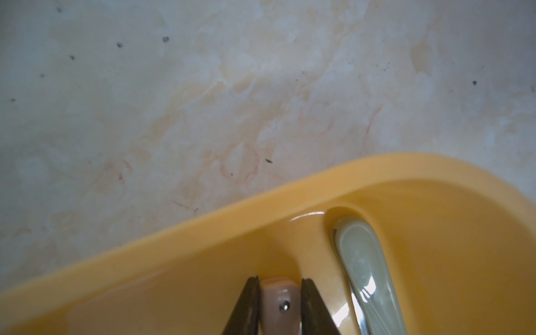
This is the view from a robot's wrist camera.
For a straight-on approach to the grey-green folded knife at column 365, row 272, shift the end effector 0.04 m right and 0.01 m up.
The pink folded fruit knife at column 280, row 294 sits 0.02 m from the gripper's fingertips.
